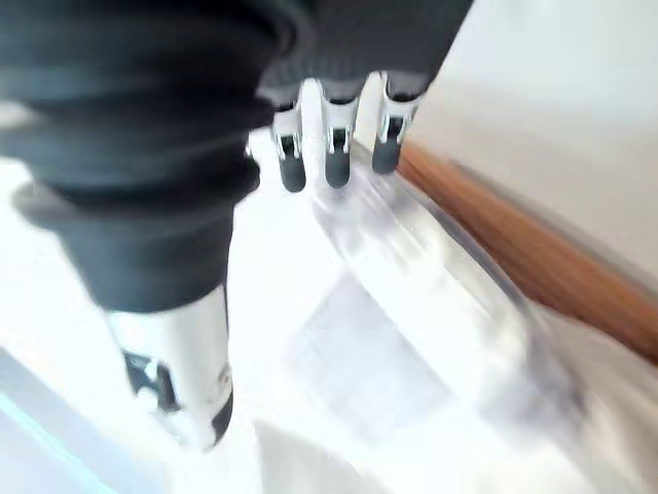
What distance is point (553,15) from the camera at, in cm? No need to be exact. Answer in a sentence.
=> Point (553,15) has a depth from the camera of 33 cm.
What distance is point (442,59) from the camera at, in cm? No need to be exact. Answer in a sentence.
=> Point (442,59) has a depth from the camera of 9 cm.
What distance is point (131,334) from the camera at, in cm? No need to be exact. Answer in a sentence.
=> Point (131,334) has a depth from the camera of 7 cm.
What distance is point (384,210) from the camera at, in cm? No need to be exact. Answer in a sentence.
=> Point (384,210) has a depth from the camera of 23 cm.
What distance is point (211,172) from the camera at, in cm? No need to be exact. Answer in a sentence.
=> Point (211,172) has a depth from the camera of 6 cm.
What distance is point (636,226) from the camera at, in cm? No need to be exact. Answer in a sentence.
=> Point (636,226) has a depth from the camera of 34 cm.
